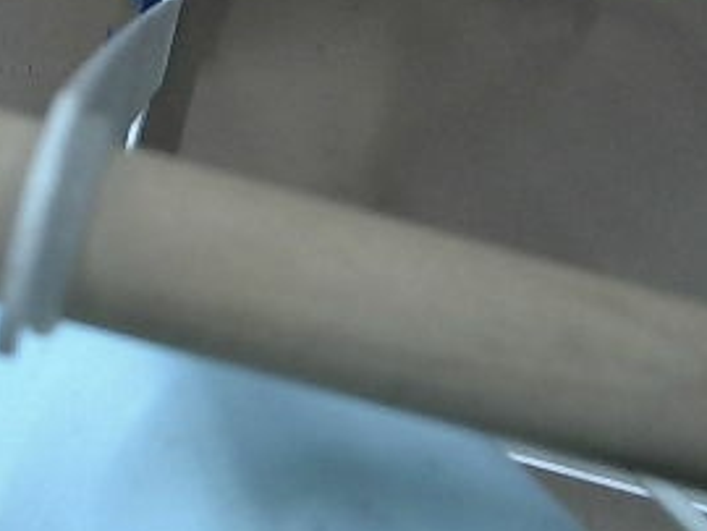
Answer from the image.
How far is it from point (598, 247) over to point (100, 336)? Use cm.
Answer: around 15.1cm
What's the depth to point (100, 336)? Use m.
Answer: around 0.140m
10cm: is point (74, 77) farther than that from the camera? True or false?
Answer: true
